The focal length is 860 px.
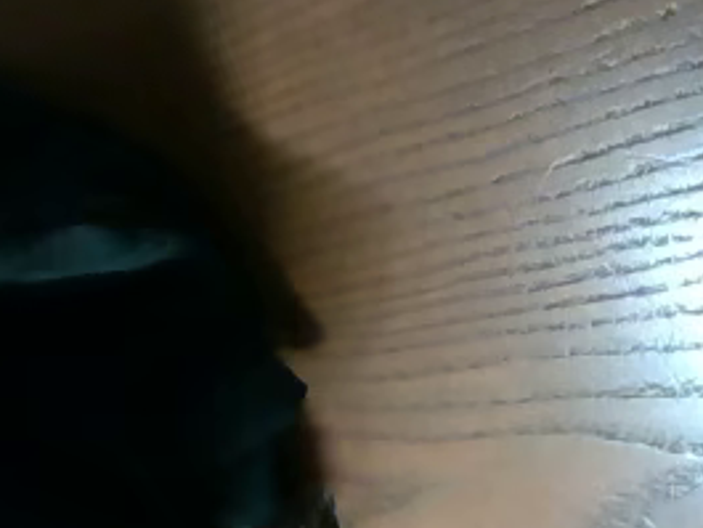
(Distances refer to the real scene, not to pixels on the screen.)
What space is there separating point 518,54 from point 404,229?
0.052m

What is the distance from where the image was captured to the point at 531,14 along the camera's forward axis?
15.5 centimetres

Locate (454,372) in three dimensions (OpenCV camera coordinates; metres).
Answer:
(0.025, 0.026, 0.210)

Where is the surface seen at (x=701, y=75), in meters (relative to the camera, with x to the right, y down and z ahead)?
(0.062, -0.033, 0.143)

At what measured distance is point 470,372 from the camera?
0.207 metres

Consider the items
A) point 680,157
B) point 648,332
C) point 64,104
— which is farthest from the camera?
point 64,104

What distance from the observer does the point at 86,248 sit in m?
0.200

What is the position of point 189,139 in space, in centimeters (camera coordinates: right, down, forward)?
(-3.7, -3.0, 21.7)

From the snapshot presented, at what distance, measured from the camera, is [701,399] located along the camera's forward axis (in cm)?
17.6

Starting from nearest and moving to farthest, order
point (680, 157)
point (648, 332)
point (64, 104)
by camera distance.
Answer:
1. point (680, 157)
2. point (648, 332)
3. point (64, 104)

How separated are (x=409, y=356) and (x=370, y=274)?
0.077ft

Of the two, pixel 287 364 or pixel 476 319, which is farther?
pixel 287 364

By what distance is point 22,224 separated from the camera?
7.81 inches

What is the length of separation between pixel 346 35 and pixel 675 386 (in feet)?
0.334

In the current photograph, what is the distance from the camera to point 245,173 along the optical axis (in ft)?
0.702

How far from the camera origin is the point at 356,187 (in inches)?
7.77

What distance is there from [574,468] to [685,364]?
0.045 metres

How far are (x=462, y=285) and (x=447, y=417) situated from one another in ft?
0.136

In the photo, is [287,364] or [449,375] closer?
[449,375]

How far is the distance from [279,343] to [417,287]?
0.166 ft

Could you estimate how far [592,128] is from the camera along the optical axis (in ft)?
0.522

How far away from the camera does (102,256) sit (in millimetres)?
201

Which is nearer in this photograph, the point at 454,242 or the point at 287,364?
the point at 454,242
